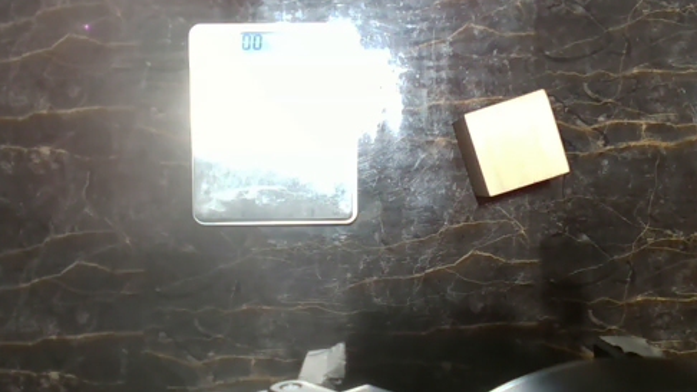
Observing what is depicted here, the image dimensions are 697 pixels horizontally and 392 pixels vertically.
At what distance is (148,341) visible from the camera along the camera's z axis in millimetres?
427

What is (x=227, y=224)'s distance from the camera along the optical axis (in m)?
0.41

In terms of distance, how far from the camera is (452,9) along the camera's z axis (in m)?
0.42

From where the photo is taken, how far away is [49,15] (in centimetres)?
42.5

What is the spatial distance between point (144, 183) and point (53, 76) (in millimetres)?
90

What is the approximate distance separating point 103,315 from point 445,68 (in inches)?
10.82

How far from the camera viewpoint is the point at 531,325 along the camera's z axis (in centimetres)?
42.2

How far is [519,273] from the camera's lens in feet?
1.38

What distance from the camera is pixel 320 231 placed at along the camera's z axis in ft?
1.39

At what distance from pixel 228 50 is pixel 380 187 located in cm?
13.0

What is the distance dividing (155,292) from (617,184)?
309 millimetres

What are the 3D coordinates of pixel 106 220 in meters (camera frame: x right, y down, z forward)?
(-0.158, 0.016, 0.426)

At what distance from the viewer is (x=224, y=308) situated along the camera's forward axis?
0.42m

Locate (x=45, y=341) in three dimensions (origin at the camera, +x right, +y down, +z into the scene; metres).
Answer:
(-0.199, 0.095, 0.428)

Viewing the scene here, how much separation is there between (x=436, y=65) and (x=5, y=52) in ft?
0.92

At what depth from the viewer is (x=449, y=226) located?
1.385ft

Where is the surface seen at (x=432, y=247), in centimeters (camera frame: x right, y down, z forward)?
(5.5, 3.4, 42.2)

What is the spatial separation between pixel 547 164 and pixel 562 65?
0.283ft
